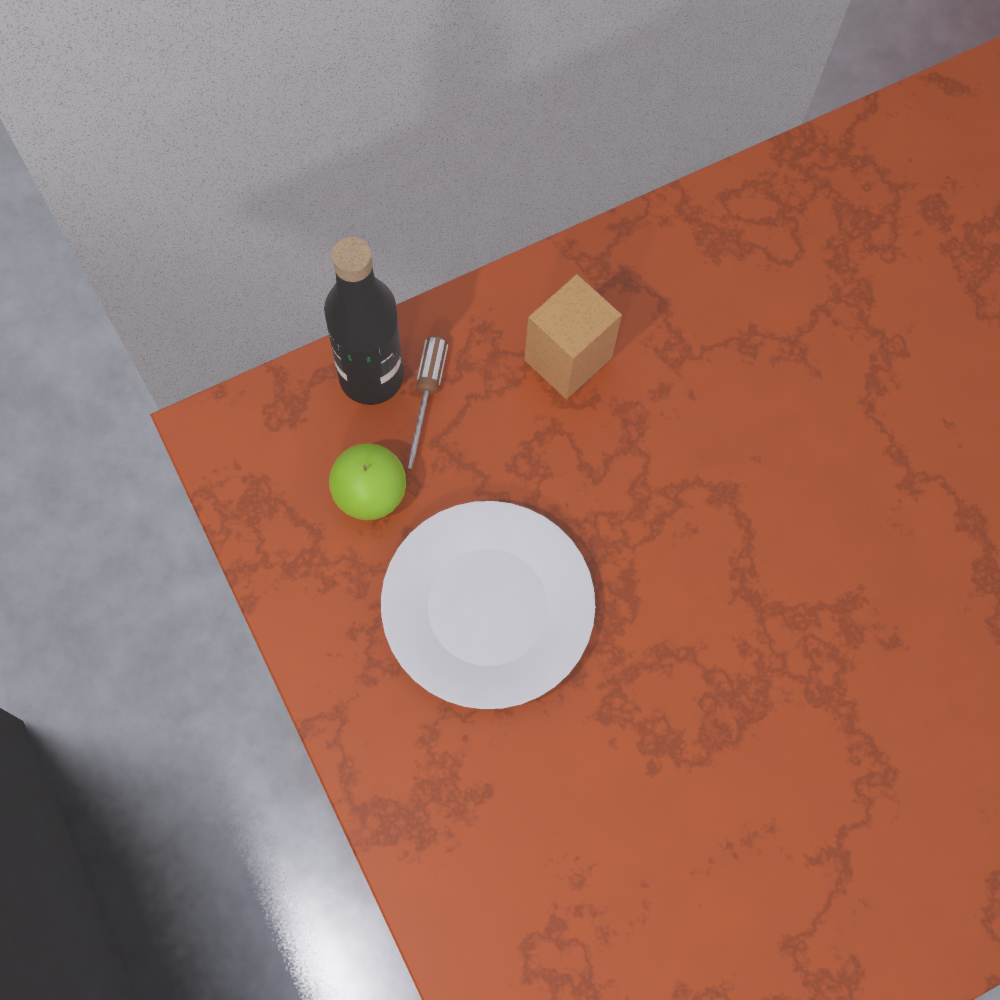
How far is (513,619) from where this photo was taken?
48.56 inches

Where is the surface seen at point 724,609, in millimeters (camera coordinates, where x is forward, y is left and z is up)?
(1244, -197, -96)

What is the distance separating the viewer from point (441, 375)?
129.8 cm

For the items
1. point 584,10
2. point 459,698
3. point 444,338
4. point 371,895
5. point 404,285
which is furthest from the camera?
point 404,285

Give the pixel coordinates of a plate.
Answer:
[488,605]

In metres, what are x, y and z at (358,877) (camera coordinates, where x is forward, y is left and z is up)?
(1.899, 0.190, -0.507)

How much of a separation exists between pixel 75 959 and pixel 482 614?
2.503 feet

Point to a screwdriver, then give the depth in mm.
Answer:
[428,381], 1286 mm

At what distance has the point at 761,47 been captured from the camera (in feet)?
6.478

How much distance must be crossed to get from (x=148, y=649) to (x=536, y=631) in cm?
93.1

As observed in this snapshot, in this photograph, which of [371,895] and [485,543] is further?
[371,895]

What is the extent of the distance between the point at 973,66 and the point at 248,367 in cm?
110.8

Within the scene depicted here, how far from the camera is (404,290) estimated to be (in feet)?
6.945

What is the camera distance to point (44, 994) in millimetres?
1461

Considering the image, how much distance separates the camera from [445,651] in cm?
122.2

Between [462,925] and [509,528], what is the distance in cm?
33.8

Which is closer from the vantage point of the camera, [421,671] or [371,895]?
[421,671]

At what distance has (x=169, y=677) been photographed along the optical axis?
6.495ft

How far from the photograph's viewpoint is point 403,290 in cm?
211.5
